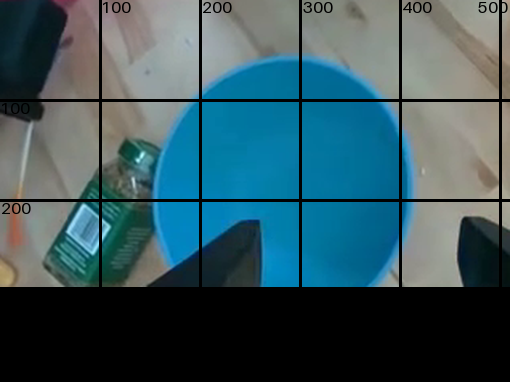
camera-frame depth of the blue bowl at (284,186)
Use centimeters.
About 34.7 centimetres
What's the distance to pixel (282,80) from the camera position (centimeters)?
About 31.1 centimetres
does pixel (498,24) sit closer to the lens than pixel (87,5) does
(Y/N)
Y
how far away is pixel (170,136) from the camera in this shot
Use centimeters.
About 31.5 centimetres
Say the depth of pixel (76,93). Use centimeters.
About 44.7 centimetres
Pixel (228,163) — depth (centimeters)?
About 34.5 centimetres
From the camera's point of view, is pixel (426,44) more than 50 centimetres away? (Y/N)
N
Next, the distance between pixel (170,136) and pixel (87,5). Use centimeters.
About 20.7 centimetres
